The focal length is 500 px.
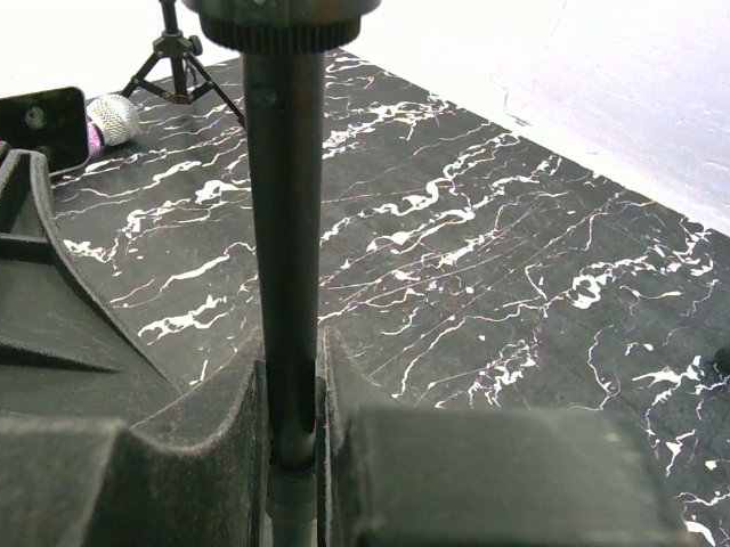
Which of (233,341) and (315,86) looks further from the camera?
(233,341)

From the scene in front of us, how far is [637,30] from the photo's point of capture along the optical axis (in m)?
0.502

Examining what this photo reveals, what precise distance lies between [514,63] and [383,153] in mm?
200

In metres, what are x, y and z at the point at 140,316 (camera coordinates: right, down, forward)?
(-0.168, 0.032, 0.355)

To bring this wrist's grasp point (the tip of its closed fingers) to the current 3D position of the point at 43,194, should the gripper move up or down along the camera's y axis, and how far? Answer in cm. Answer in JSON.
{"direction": "up", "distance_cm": 4.6}

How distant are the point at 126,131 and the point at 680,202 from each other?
57.3 centimetres

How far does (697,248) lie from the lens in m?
0.480

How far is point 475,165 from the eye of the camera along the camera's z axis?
21.53 inches

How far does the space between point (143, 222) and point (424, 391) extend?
0.934ft

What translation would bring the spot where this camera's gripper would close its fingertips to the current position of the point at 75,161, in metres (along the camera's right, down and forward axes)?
(-0.111, -0.071, 0.067)

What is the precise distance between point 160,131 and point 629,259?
1.622ft

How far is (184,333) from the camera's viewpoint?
34.8cm

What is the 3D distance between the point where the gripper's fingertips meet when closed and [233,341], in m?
0.216

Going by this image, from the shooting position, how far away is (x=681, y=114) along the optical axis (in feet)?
1.653

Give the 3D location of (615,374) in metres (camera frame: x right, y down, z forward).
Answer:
(0.176, 0.072, 0.364)

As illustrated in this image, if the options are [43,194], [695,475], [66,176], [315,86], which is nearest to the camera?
[315,86]

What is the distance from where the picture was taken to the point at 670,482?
1.017ft

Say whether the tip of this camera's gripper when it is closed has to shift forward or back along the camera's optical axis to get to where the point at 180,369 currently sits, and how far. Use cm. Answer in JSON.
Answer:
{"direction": "forward", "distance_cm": 17.8}

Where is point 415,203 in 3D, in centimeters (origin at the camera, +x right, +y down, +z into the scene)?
(4.7, -6.8, 48.7)

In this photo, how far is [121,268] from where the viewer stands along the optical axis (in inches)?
15.20

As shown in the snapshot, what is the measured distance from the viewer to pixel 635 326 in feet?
1.314

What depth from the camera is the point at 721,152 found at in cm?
49.3

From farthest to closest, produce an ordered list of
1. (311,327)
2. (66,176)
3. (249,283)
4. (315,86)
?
(66,176)
(249,283)
(311,327)
(315,86)

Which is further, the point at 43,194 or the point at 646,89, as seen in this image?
the point at 646,89

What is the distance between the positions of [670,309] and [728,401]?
8.4 centimetres

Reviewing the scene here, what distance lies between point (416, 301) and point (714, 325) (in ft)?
0.769

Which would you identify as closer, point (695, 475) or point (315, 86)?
point (315, 86)
